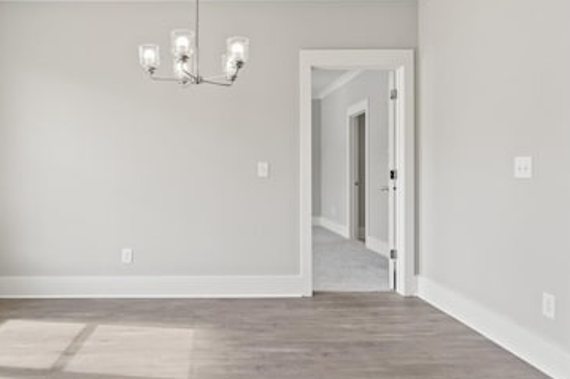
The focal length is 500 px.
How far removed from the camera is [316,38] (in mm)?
4452

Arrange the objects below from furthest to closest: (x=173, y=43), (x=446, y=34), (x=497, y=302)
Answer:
1. (x=446, y=34)
2. (x=497, y=302)
3. (x=173, y=43)

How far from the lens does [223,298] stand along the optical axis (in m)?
4.29

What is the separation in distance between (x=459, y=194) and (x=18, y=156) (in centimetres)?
362

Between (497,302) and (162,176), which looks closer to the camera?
(497,302)

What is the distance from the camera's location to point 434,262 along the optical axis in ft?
14.4

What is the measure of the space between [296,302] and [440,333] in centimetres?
118

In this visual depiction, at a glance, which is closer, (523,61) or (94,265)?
(523,61)

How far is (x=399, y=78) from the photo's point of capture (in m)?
4.65

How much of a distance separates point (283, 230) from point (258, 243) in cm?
25

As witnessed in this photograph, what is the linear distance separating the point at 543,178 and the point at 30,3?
4.09m

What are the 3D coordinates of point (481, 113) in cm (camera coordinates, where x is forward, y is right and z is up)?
(362, 132, 52)

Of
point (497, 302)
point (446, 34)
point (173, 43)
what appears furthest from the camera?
point (446, 34)

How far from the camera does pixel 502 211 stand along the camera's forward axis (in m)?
3.39

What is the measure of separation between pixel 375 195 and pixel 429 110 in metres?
2.88

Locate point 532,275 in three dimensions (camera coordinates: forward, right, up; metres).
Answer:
(3.10, 1.39, -0.49)

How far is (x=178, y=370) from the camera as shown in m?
2.71

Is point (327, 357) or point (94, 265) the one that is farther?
point (94, 265)

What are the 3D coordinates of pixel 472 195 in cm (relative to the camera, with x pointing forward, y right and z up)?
(376, 130, -4)

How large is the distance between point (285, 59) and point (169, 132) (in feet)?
3.97

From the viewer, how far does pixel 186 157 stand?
4295mm

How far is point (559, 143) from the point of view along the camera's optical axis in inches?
113

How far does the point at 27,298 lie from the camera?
4024 millimetres
